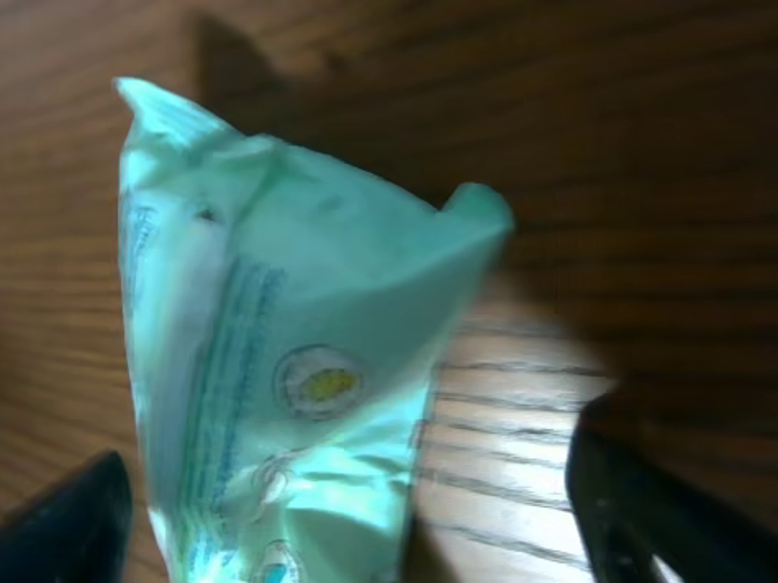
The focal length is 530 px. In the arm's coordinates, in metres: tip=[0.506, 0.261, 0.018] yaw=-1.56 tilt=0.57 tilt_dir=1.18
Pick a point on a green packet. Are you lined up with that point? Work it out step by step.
Green packet: at (302, 275)
Spot straight below the gripper: (368, 459)
Gap right in the image ≈ -0.003 m
Gap up in the image ≈ 0.039 m
Image right, in the arm's axes = (cos(yaw), sin(yaw)) = (cos(-1.56), sin(-1.56)) = (0.011, -1.000)
Image up, in the arm's axes = (-sin(yaw), cos(yaw)) = (1.000, 0.011)
Move = gap right × image right + gap up × image up = -0.003 × (0.011, -1.000) + 0.039 × (1.000, 0.011) = (0.039, 0.003) m
New position = tip + move = (0.506, 0.261) + (0.039, 0.003) = (0.545, 0.264) m
Distance to move = √(0.039² + 0.003²) = 0.039 m
Lined up (within 0.02 m)? 0.039 ≥ 0.02, so no
